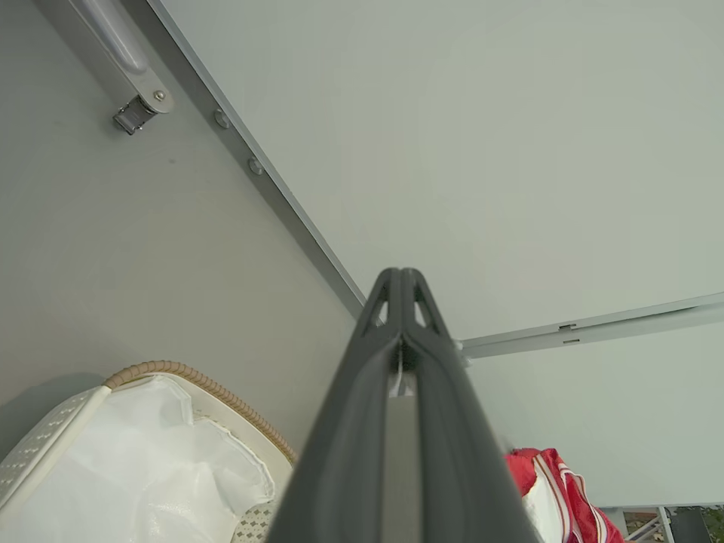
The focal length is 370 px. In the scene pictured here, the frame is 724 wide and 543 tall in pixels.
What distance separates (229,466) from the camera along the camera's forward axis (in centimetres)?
45.0

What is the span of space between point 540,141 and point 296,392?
619mm

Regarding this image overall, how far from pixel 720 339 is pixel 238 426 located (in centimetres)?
92.0

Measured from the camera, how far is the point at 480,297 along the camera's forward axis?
77.3 centimetres

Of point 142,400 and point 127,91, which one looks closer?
point 142,400

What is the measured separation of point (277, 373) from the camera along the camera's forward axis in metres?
0.686

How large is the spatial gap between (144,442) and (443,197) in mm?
567

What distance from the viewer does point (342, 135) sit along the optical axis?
647 millimetres

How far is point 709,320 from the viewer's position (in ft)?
2.168

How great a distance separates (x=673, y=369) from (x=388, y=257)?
690 millimetres

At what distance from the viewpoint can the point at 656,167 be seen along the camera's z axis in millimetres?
541

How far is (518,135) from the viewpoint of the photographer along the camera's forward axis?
574 millimetres

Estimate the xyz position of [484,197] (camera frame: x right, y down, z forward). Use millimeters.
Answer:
(221, -134, 647)

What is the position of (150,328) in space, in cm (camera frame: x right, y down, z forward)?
(-29.6, 8.0, 52.8)

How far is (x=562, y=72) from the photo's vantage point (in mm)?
511

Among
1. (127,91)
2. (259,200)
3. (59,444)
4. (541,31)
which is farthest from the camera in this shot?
(259,200)

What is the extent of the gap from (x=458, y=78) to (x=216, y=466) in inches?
24.80

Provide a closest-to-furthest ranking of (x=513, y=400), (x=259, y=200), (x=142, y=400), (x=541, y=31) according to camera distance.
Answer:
(x=142, y=400), (x=541, y=31), (x=259, y=200), (x=513, y=400)

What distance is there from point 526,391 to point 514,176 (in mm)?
574

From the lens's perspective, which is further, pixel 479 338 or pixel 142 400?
pixel 479 338

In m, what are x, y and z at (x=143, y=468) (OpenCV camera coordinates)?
(-0.231, 0.209, 0.387)

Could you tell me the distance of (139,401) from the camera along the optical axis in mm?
371

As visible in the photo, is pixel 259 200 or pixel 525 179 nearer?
pixel 525 179
